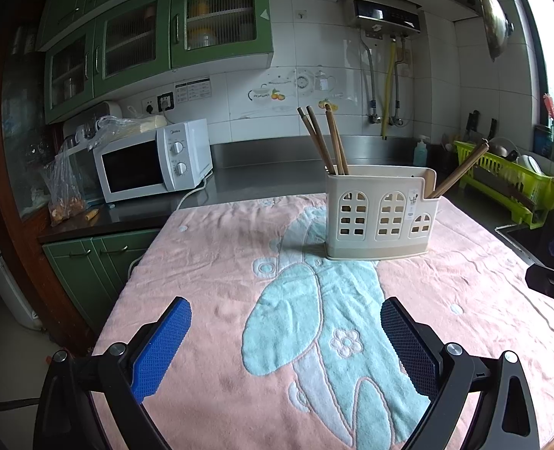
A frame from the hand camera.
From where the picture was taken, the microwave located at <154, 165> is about 75 cm away.
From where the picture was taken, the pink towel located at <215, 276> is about 36 cm away.
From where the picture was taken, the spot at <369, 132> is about 110 cm away.
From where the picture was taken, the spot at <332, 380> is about 20 cm away.
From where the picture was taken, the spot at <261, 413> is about 17 cm away.
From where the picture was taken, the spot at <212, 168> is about 105 cm away.
